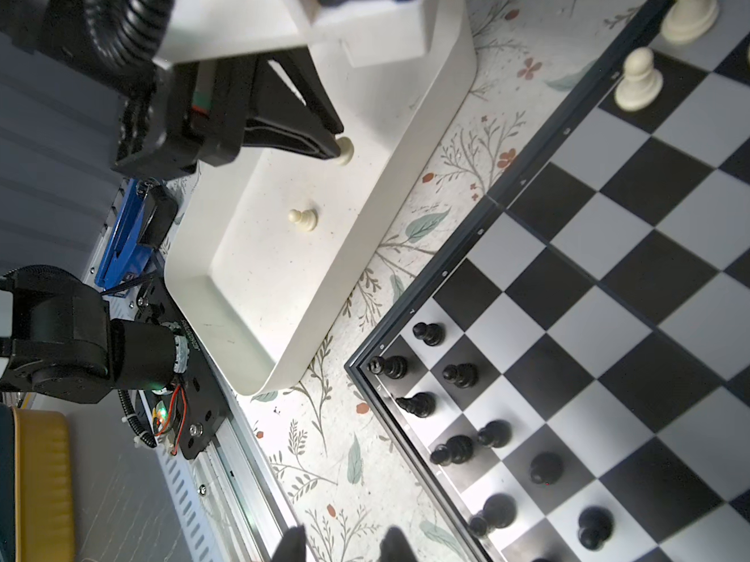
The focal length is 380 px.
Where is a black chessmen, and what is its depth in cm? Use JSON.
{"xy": [596, 520], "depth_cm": 15.5}
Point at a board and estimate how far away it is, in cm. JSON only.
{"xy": [678, 331], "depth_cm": 14.9}
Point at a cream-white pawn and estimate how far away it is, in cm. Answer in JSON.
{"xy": [637, 90], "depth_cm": 16.1}
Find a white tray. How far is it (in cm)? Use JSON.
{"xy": [259, 279], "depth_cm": 33.7}
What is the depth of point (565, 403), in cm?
16.9
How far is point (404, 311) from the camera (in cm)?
22.3
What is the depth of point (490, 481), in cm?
18.5
